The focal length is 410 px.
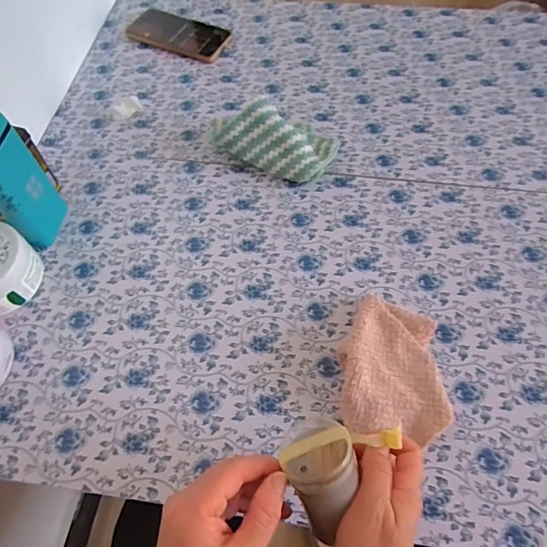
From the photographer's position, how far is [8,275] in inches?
16.26

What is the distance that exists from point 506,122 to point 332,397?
0.466 m

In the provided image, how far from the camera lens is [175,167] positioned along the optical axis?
0.548 m

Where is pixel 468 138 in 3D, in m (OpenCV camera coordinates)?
(0.267, -0.184, 0.567)

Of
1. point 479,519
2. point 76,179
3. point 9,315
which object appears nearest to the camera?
point 479,519

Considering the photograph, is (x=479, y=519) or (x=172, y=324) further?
(x=172, y=324)

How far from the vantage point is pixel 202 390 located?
407 mm

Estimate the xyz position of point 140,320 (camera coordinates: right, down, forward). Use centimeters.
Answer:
(-14.1, 5.0, 44.3)

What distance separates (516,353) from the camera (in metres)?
0.423

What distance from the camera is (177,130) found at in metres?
0.580

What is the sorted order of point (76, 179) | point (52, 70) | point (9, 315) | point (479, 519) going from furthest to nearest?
point (52, 70) > point (76, 179) > point (9, 315) > point (479, 519)

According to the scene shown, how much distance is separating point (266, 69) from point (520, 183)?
400mm

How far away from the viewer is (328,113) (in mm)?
596

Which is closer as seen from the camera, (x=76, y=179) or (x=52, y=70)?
(x=76, y=179)

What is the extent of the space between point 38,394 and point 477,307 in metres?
0.459

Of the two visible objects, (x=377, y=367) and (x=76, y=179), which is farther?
(x=76, y=179)

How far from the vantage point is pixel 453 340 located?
43.0cm

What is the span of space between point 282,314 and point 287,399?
8.9 centimetres

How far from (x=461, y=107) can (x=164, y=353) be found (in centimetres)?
52.8

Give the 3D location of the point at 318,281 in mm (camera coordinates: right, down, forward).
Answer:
(51, 9, 464)

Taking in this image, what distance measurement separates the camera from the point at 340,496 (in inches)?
10.32

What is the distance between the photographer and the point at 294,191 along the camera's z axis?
0.527m

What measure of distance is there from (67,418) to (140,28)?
2.001 ft
